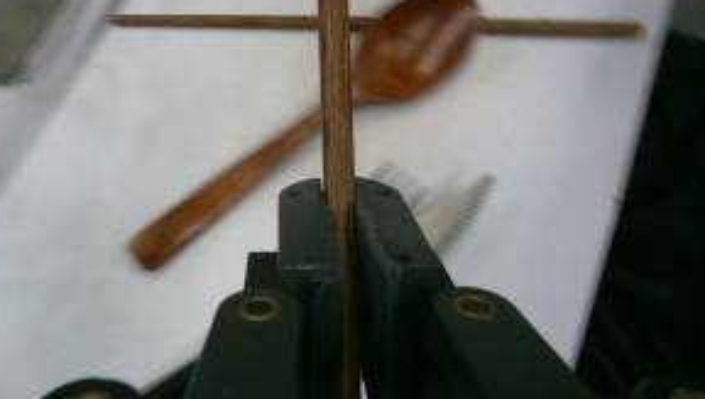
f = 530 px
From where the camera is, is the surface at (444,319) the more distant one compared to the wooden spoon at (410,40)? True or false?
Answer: false
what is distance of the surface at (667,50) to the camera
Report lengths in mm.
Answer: 330 millimeters
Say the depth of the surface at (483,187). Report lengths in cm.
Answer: 22.1 centimeters
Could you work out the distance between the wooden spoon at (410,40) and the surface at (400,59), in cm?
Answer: 1.0 centimeters
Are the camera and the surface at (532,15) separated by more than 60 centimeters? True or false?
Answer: false
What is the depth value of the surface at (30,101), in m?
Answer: 0.210 meters
